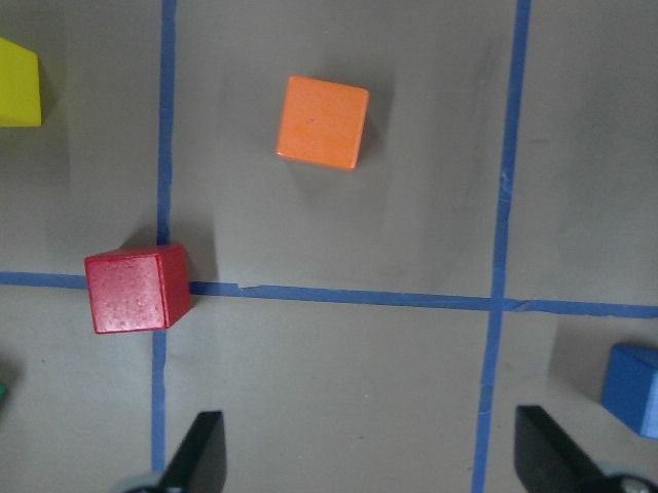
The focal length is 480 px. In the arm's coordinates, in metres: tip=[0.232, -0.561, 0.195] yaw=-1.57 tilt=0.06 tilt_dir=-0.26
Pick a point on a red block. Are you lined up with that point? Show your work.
Red block: pixel (138, 285)
Where the gripper would land: (344, 310)
Gap right in the picture: about -0.130 m
Gap up in the picture: about 0.028 m
Picture right, in the arm's axes = (cos(yaw), sin(yaw)) = (cos(-1.57), sin(-1.57)) = (0.001, -1.000)
Picture up, in the arm's axes = (-sin(yaw), cos(yaw)) = (1.000, 0.001)
Move = gap right * picture right + gap up * picture up = -0.130 * (0.001, -1.000) + 0.028 * (1.000, 0.001) = (0.028, 0.130) m
Goal = tip + move = (0.232, -0.561) + (0.028, 0.130) = (0.260, -0.431) m
Distance to move = sqrt(0.028^2 + 0.130^2) = 0.133 m
Lined up (within 0.02 m)? 0.133 >= 0.02, so no
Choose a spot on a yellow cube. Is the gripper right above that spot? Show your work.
Yellow cube: pixel (19, 66)
Where the gripper would land: (344, 310)
Gap right in the picture: about -0.207 m
Gap up in the picture: about 0.169 m
Picture right, in the arm's axes = (cos(yaw), sin(yaw)) = (cos(-1.57), sin(-1.57)) = (0.001, -1.000)
Picture up, in the arm's axes = (-sin(yaw), cos(yaw)) = (1.000, 0.001)
Move = gap right * picture right + gap up * picture up = -0.207 * (0.001, -1.000) + 0.169 * (1.000, 0.001) = (0.169, 0.207) m
Goal = tip + move = (0.232, -0.561) + (0.169, 0.207) = (0.401, -0.354) m
Distance to move = sqrt(0.169^2 + 0.207^2) = 0.267 m
Lined up (within 0.02 m)? 0.267 >= 0.02, so no
